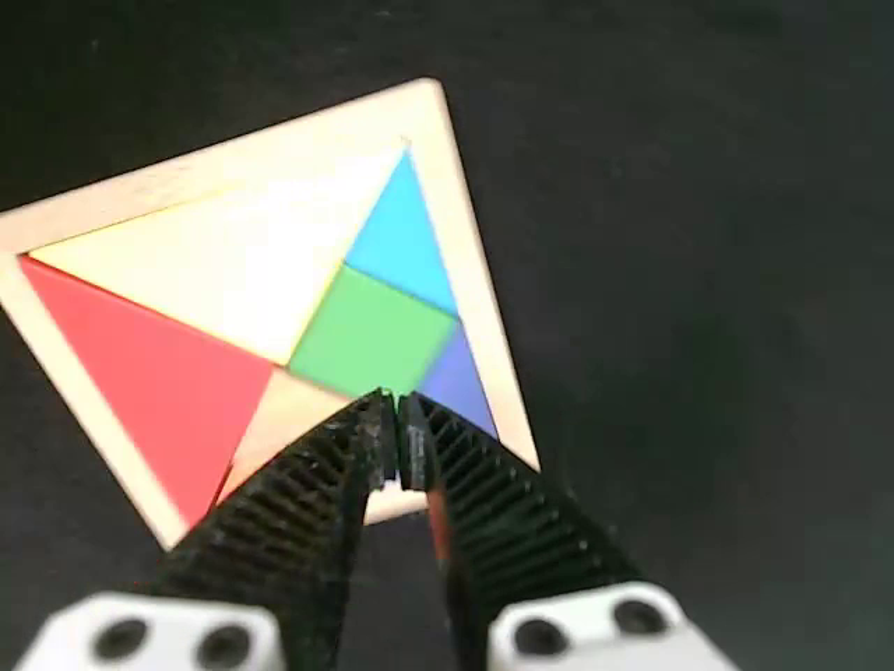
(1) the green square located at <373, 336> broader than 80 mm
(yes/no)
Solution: no
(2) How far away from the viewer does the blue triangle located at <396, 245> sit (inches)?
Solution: About 7.1 in.
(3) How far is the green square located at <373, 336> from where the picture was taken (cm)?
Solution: Depth: 19.1 cm.
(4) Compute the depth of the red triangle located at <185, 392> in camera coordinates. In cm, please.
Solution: Looks like 18.8 cm.
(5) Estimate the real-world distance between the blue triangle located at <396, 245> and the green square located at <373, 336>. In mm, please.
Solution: My estimate is 29 mm.
